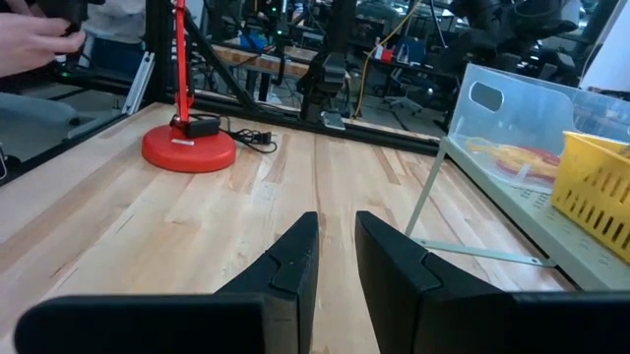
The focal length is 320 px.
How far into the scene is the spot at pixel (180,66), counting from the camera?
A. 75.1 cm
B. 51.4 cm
B
